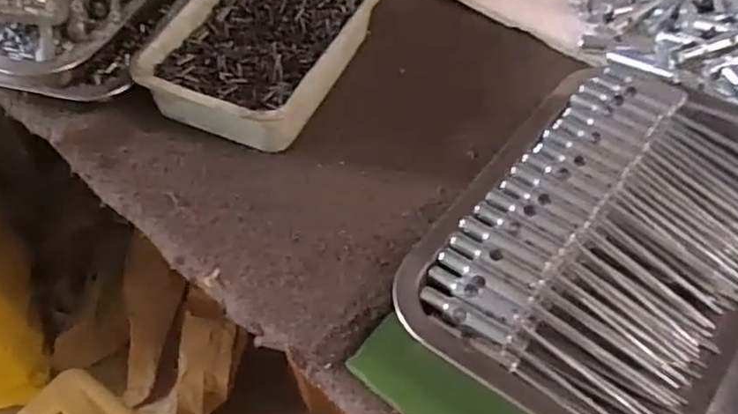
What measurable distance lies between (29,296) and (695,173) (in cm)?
90.1

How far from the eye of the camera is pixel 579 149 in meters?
0.397

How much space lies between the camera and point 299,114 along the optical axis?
45.6 cm

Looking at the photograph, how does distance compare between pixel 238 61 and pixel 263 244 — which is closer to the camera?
pixel 263 244

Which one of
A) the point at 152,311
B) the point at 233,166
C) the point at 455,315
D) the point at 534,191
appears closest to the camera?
the point at 455,315

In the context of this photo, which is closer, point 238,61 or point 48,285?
point 238,61

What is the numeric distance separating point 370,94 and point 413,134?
47 mm

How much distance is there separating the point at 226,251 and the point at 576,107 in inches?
9.32

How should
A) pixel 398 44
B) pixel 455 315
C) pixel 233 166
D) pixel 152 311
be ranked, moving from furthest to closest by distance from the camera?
1. pixel 152 311
2. pixel 398 44
3. pixel 233 166
4. pixel 455 315

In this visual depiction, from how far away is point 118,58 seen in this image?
1.564 feet

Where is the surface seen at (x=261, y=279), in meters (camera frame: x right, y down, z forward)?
(-0.066, 0.044, 0.384)

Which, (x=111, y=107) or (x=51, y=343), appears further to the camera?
(x=51, y=343)

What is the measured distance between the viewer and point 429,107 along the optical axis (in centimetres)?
49.2

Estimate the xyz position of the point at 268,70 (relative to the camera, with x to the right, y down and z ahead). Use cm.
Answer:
(-7.4, -9.7, 47.2)

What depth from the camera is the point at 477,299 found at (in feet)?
1.124

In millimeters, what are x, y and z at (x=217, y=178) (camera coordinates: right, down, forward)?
(-104, -19, 434)

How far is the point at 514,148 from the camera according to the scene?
0.408 metres

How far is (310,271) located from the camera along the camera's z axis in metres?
0.390

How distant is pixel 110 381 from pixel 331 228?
2.316ft

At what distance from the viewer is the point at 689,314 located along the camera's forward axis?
0.364m

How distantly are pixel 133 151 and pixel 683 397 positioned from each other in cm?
36.7

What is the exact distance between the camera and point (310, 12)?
1.685 feet

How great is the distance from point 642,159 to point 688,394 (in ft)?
0.445
